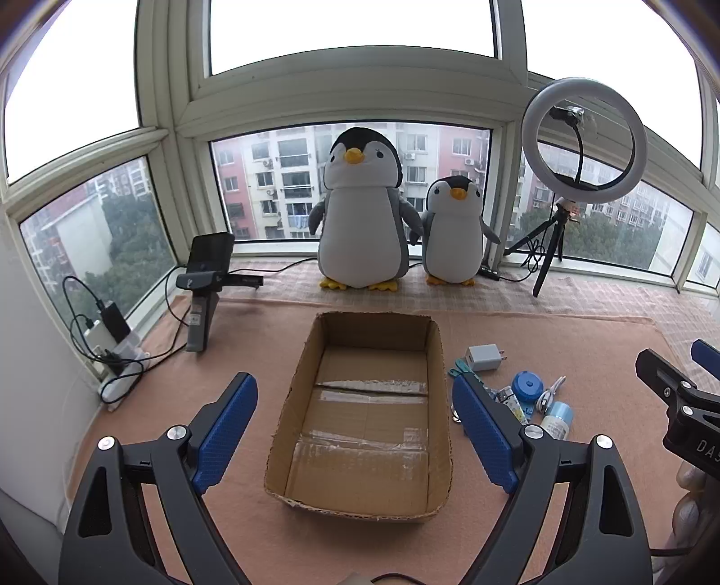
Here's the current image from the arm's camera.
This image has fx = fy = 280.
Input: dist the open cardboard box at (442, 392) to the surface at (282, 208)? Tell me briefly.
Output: approx 517 mm
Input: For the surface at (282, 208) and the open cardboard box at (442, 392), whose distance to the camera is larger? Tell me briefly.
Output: The surface at (282, 208) is farther.
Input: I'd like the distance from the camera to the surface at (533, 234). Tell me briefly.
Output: Its depth is about 437 mm.
